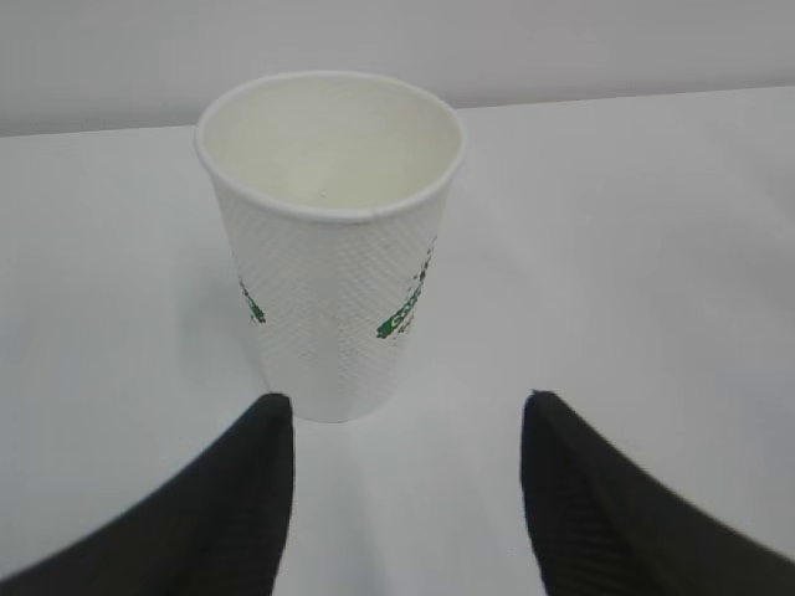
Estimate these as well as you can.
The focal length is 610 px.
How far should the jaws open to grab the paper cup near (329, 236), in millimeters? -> 71 mm.
